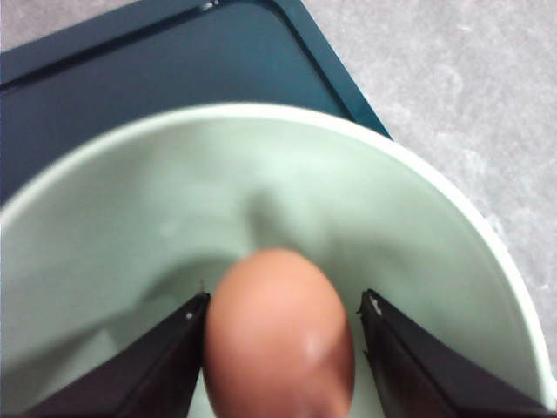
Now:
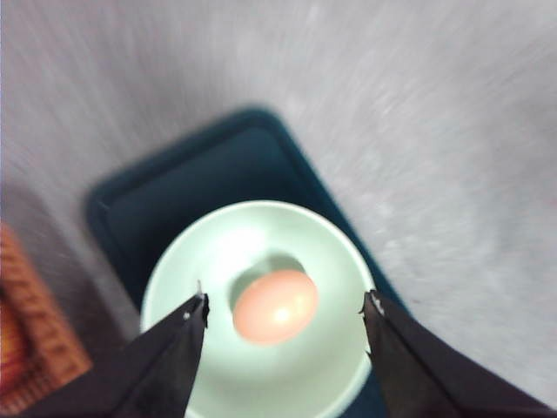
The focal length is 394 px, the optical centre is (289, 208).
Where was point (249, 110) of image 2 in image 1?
out of view
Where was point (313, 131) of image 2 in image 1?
[351, 19]
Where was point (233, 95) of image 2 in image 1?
out of view
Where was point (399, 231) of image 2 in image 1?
[499, 202]
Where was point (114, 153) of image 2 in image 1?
out of view
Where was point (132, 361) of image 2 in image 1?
on the gripper
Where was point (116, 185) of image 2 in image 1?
out of view
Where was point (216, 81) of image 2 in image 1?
out of view
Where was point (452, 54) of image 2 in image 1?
out of view
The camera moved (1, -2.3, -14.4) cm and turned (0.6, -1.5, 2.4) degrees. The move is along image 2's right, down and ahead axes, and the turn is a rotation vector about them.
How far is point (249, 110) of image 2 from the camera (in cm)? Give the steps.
In image 1: out of view, so can't triangulate
Estimated depth ≈ 32.0 cm
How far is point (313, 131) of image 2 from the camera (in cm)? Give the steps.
In image 1: (351, 19)
Lens distortion: small
Corrected for the turn = (351, 19) rotated by (-0.6, 1.5, -2.4) degrees = (353, 21)
Disparity in y = 21 - 131 = -110 px
Pixels from centre = 21 - 208 = -187 px
Depth = (focal length × move down - pixels from centre × move ahead) / disparity = (394 × (-2.3) - (-187) × (-14.4)) / (-110) = (-906.2 - 2692.8) / (-110) = -3599 / (-110) = 32.7 cm
